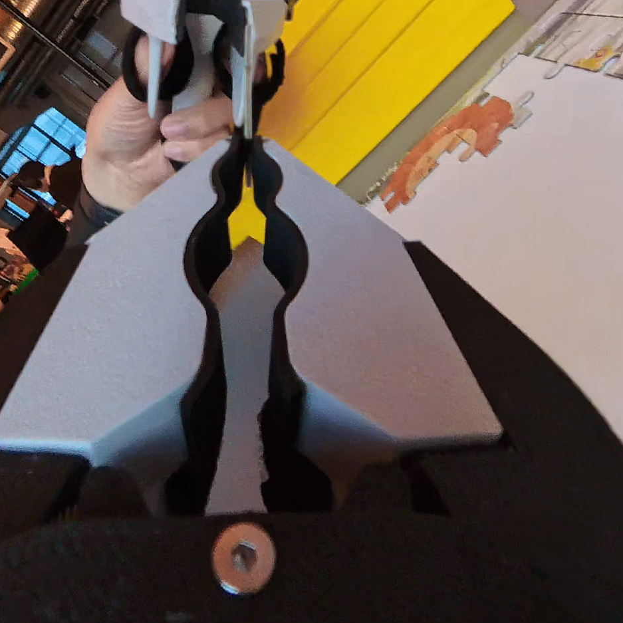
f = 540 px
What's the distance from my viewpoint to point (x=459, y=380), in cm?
7.8cm
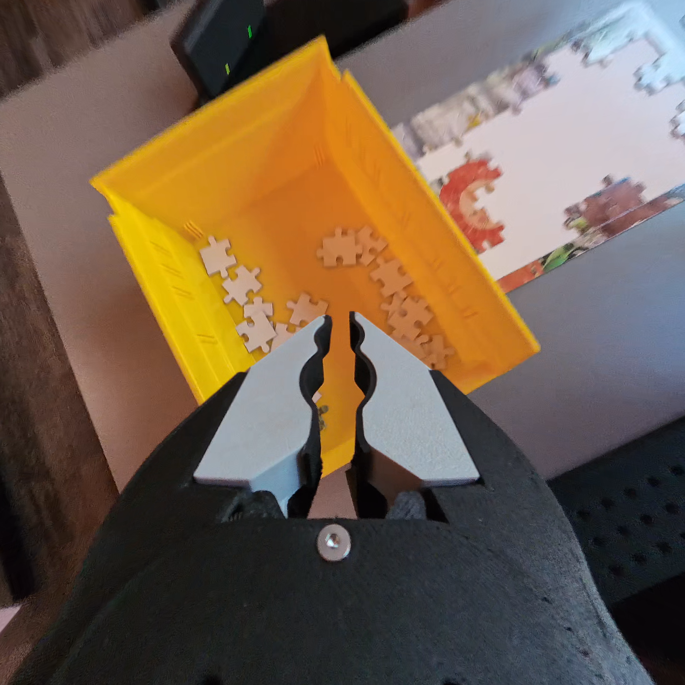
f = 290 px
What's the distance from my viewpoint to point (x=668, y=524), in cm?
23.9cm
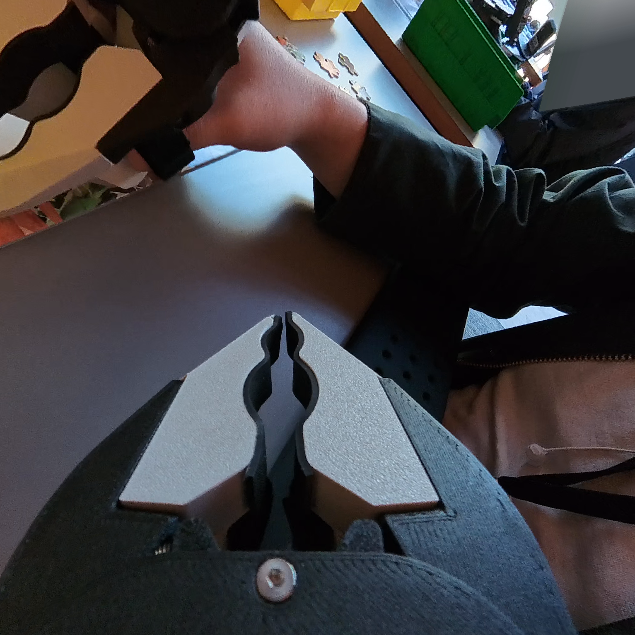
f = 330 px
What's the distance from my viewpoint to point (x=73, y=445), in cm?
12.9cm
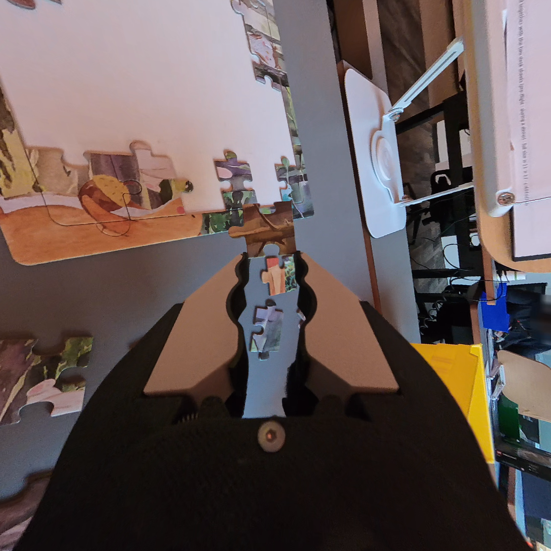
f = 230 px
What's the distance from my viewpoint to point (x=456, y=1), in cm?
397.0cm
